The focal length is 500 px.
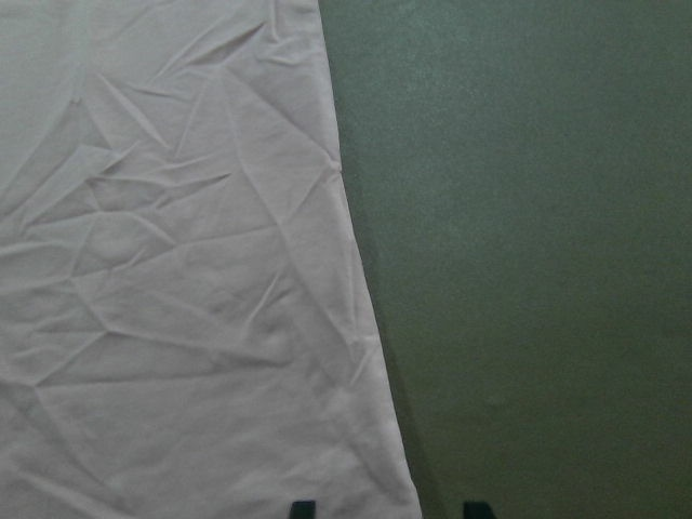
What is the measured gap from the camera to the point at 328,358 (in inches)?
6.99

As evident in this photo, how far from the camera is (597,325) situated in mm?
177

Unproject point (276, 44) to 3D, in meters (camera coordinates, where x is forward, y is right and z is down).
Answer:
(0.224, -0.032, -0.095)

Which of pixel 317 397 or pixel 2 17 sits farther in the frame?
pixel 2 17

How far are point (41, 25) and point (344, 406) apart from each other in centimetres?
22.6

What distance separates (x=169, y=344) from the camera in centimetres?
18.5

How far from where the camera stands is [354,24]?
22.7 cm

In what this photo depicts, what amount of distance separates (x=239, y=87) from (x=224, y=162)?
0.121 ft

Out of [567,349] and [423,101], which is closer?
[567,349]

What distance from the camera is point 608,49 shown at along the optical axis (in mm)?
213

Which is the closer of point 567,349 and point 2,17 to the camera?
point 567,349

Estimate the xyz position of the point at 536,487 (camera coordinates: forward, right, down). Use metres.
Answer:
(0.162, 0.061, 0.074)

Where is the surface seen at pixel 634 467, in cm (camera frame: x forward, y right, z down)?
(16.2, 9.3, 6.8)

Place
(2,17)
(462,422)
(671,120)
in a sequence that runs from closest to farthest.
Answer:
(462,422), (671,120), (2,17)

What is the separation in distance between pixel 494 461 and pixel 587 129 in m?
0.134

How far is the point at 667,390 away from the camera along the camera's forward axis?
0.168 meters

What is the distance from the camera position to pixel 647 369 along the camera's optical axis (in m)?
0.171

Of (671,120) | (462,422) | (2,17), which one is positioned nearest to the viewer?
(462,422)

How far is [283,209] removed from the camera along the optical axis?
19.8cm

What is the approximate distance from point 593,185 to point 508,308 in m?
0.061

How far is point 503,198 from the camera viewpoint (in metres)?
0.195

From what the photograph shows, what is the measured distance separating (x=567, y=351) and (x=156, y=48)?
21.5cm

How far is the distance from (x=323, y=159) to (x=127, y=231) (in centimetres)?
8.4
